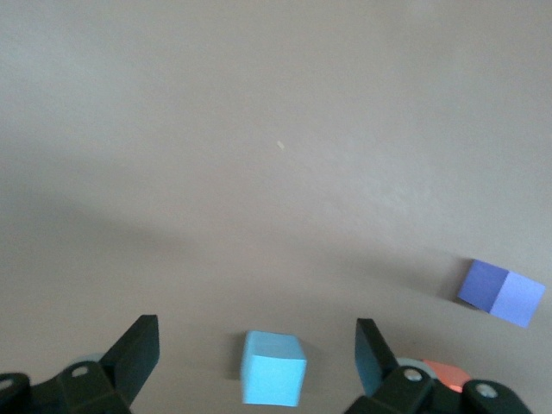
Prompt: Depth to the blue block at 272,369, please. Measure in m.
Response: roughly 0.361 m

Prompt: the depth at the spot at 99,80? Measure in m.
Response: roughly 0.359 m

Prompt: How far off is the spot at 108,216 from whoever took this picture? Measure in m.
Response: roughly 0.377 m

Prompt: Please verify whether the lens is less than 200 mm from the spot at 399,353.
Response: no

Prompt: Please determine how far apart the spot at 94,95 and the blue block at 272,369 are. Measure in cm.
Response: roughly 35.5 cm

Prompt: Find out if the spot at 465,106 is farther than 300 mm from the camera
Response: yes

